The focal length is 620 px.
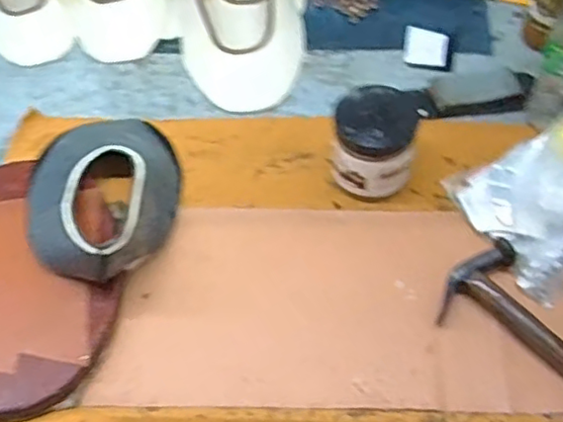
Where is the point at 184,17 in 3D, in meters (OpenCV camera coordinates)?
(-0.134, -0.266, 0.893)

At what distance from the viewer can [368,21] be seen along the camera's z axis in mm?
915

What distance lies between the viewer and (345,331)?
1.997 ft

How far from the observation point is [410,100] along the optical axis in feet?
2.570

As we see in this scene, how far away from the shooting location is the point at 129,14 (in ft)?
2.968

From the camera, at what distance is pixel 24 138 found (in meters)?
0.792

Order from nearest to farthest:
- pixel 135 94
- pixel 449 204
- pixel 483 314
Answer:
pixel 483 314
pixel 449 204
pixel 135 94

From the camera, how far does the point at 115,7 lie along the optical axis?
909 mm

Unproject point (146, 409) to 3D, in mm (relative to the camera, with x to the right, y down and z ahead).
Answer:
(-128, 190, 574)

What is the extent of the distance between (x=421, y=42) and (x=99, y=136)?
440 mm

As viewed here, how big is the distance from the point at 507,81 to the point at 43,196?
0.578m

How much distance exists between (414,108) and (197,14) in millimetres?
327

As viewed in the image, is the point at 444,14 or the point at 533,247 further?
the point at 444,14

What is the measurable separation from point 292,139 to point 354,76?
144 millimetres

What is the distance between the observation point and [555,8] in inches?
31.41

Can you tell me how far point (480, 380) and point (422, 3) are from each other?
1.911 feet

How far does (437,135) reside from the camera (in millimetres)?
765

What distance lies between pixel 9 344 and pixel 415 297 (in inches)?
16.11

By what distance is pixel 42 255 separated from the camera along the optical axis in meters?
0.631

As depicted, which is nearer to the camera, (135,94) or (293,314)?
(293,314)

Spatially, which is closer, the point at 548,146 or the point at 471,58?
the point at 548,146

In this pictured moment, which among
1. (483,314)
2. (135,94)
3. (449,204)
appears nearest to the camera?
(483,314)

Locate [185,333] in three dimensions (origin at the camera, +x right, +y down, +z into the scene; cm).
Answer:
(-9.7, 12.6, 62.0)
